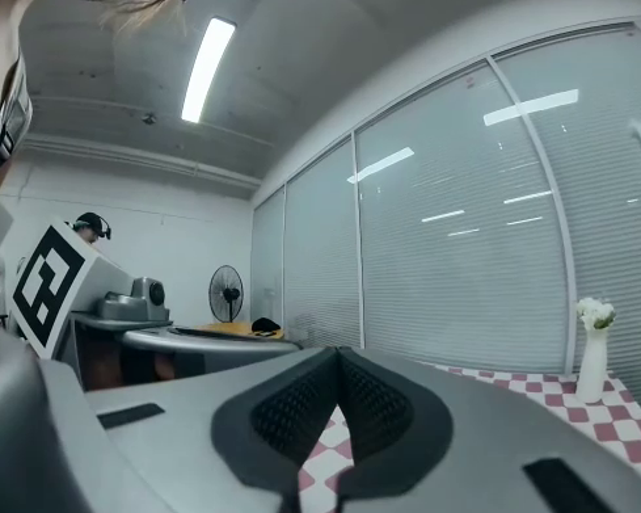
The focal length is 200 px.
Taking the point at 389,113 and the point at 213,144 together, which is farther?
the point at 213,144

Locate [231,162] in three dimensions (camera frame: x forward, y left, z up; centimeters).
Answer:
(296.3, 148.4, 152.8)

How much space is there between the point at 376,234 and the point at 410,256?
0.274 metres

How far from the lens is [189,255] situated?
259.8 cm

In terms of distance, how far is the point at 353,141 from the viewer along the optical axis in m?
1.399

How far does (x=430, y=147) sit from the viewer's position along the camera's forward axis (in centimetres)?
91.7

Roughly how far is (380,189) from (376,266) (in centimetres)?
49.5

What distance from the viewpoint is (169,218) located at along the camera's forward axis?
2.522 meters

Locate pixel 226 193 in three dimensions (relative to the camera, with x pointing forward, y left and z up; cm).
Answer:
(302.4, 154.6, 100.9)

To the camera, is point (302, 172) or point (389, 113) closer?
point (389, 113)

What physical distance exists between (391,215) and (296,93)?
2.298m

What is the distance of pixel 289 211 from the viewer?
83.15 inches

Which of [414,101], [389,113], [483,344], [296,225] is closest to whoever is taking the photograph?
[483,344]

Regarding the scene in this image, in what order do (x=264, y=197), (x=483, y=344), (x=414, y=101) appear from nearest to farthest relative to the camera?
(x=483, y=344) → (x=414, y=101) → (x=264, y=197)

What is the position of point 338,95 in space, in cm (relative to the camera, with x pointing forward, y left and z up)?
(161.2, -14.3, 158.2)

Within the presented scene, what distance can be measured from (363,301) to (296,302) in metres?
0.803

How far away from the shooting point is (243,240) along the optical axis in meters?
3.029

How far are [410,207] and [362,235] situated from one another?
374 mm

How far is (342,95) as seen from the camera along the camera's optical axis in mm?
1561

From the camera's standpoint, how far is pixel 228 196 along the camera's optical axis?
9.962 feet

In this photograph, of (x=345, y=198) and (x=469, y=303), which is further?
(x=345, y=198)

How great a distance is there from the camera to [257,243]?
9.127 feet

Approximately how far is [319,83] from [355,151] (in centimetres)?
140.3
